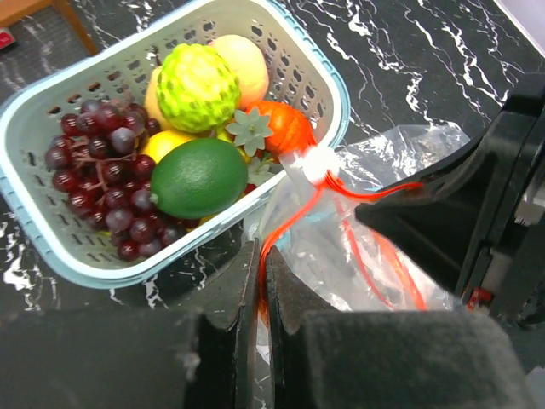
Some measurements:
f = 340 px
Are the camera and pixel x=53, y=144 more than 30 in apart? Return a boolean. False
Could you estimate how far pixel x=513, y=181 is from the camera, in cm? Roughly 11.6 cm.
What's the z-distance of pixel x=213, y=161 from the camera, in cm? Roughly 26.5 cm.
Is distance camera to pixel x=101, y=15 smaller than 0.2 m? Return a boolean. False
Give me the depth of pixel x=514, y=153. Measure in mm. Roughly 111 mm.
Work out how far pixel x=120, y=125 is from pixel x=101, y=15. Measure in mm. Roughly 344 mm.
